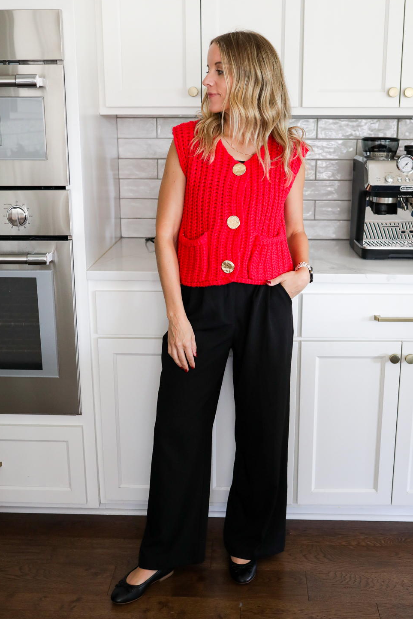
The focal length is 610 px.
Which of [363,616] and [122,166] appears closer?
[363,616]

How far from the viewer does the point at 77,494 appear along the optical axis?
6.94 feet

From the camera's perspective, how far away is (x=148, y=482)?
209cm

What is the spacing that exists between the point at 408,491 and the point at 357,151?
50.7 inches

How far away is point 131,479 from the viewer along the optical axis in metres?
2.09

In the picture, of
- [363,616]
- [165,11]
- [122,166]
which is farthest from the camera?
[122,166]

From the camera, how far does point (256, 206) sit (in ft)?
5.34

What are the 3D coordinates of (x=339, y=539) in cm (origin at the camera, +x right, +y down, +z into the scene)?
(45, 78, 204)

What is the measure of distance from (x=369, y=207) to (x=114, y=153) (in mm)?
984

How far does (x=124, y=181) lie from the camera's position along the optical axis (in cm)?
246

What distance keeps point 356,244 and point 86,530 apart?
1370 mm

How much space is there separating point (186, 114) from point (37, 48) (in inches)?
21.9

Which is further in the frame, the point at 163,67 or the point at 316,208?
the point at 316,208

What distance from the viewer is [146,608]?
172 cm

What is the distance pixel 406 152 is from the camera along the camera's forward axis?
2.08 m

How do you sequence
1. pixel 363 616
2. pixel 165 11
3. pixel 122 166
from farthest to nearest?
1. pixel 122 166
2. pixel 165 11
3. pixel 363 616

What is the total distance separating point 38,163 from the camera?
1.83 m

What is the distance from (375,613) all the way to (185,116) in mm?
1730

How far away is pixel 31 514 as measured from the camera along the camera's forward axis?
2199 mm

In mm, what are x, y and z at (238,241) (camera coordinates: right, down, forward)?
(85, -181, 1628)

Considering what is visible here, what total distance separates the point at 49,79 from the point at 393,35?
1.10 meters

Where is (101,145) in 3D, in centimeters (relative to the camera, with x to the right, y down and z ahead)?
(-37, -57, 217)
